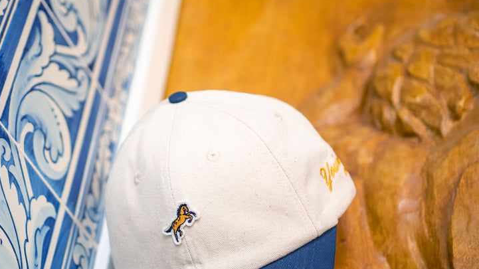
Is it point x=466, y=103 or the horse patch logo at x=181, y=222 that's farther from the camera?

point x=466, y=103

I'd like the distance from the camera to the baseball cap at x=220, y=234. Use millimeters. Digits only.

589

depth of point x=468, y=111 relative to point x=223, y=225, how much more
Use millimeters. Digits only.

118

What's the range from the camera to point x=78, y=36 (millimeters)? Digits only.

746

